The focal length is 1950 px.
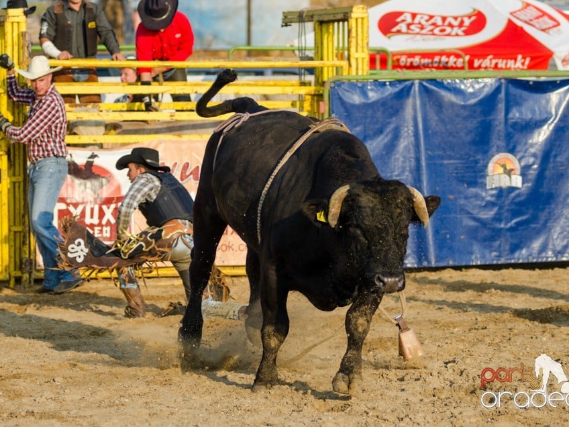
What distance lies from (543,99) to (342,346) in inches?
310

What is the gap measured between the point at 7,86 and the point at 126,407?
29.2 feet

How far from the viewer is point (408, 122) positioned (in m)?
20.7

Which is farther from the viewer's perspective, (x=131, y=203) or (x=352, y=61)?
(x=352, y=61)

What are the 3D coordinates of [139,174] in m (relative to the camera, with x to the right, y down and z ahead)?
(-1.22, -0.32, 16.35)

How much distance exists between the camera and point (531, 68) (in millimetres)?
31628

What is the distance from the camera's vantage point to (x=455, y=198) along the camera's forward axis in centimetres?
2074

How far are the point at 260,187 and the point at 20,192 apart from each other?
25.2 ft

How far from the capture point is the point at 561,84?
69.5ft

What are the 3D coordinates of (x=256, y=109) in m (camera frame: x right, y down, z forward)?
(-0.20, -0.76, 14.29)

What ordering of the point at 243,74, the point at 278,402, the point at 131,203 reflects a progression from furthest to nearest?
1. the point at 243,74
2. the point at 131,203
3. the point at 278,402

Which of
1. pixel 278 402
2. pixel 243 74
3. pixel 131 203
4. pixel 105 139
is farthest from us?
pixel 243 74

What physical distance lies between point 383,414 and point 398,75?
10.7 m

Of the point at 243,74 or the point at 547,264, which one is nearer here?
the point at 547,264

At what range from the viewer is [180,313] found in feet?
55.6

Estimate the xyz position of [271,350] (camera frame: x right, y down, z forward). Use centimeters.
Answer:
(-8, 79, 1121)

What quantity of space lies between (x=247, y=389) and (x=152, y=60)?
9.75 metres

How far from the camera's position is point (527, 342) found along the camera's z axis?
1371 centimetres

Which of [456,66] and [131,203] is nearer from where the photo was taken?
[131,203]

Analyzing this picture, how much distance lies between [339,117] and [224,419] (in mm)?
10276

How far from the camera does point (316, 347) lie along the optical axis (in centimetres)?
1400

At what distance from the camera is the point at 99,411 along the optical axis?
34.5ft

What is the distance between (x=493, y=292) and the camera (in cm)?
1851
